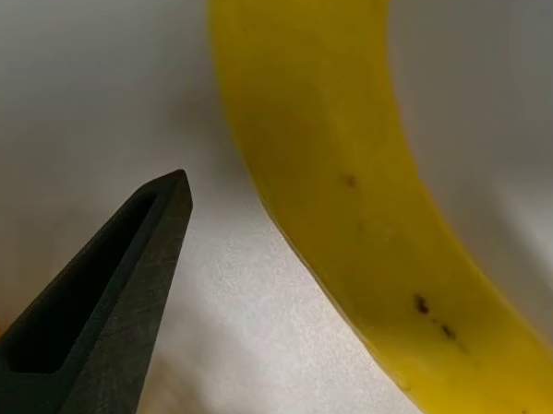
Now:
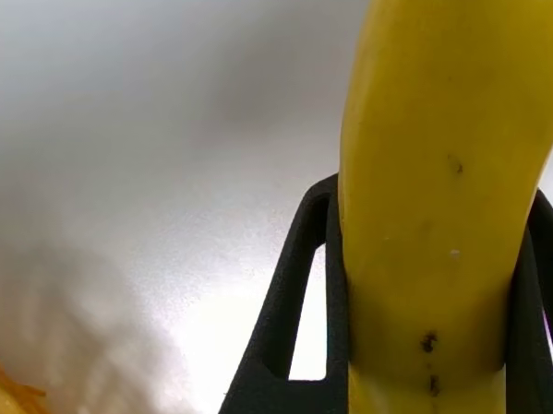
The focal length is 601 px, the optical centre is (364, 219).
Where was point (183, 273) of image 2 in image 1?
[244, 249]
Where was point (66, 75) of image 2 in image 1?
out of view
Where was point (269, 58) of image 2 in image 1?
out of view
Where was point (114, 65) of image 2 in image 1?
out of view
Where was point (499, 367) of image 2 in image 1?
on the gripper
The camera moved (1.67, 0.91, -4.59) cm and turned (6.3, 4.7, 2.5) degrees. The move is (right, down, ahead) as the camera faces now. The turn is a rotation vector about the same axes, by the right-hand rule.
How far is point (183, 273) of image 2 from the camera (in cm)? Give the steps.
Match in image 1: (244, 249)
Lens distortion: small
With the camera's turn undone = (244, 249) rotated by (-6.3, -4.7, -2.5) degrees = (193, 324)
Shift in y = 324 - 273 = 51 px
Pixels from centre = 324 - 219 = 105 px
Depth = (focal length * move down - pixels from centre * move ahead) / shift = (601 * 0.91 - 105 * (-4.59)) / 51 = (546.91 - (-481.95)) / 51 = 1028.86 / 51 = 20.2 cm
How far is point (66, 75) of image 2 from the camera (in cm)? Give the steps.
Match in image 1: out of view, so can't triangulate
Estimated depth ~ 18.3 cm
